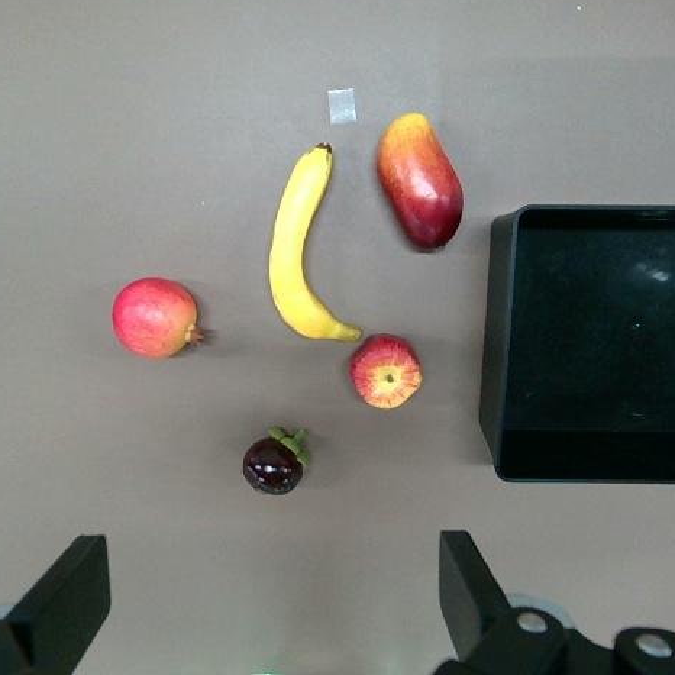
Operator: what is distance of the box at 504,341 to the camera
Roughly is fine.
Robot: Approximately 48 cm
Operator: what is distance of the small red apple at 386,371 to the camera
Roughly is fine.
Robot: Approximately 52 cm
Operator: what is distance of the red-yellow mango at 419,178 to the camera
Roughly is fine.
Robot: Approximately 49 cm
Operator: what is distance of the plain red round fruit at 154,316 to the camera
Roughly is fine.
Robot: Approximately 51 cm
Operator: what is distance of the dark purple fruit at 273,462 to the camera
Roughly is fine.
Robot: Approximately 56 cm
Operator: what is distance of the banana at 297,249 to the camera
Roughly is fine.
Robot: Approximately 53 cm
